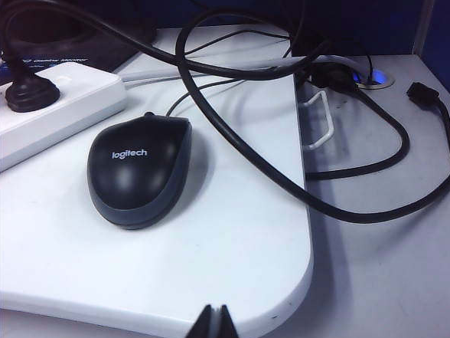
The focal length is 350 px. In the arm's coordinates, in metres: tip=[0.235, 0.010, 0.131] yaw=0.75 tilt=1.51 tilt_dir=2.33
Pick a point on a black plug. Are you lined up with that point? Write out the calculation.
Black plug: pixel (31, 92)
Spot straight below the gripper: below the picture
Gap right in the picture ≈ -0.161 m
Gap up in the picture ≈ 0.195 m
Picture right, in the arm's axes = (cos(yaw), sin(yaw)) = (cos(0.75), sin(0.75)) = (0.732, 0.682)
Picture up, in the arm's axes = (-sin(yaw), cos(yaw)) = (-0.682, 0.732)
Move = gap right × picture right + gap up × picture up = -0.161 × (0.732, 0.682) + 0.195 × (-0.682, 0.732) = (-0.251, 0.033) m
New position = tip + move = (0.235, 0.010) + (-0.251, 0.033) = (-0.016, 0.043) m
Length of the move = √((-0.251)² + 0.033²) = 0.253 m
Lined up (within 0.02 m)? 0.253 ≥ 0.02, so no
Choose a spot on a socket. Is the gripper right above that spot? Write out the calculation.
Socket: pixel (60, 116)
Spot straight below the gripper: below the picture
Gap right in the picture ≈ -0.147 m
Gap up in the picture ≈ 0.196 m
Picture right, in the arm's axes = (cos(yaw), sin(yaw)) = (cos(0.75), sin(0.75)) = (0.732, 0.682)
Picture up, in the arm's axes = (-sin(yaw), cos(yaw)) = (-0.682, 0.732)
Move = gap right × picture right + gap up × picture up = -0.147 × (0.732, 0.682) + 0.196 × (-0.682, 0.732) = (-0.241, 0.043) m
New position = tip + move = (0.235, 0.010) + (-0.241, 0.043) = (-0.006, 0.053) m
Length of the move = √((-0.241)² + 0.043²) = 0.245 m
Lined up (within 0.02 m)? 0.245 ≥ 0.02, so no
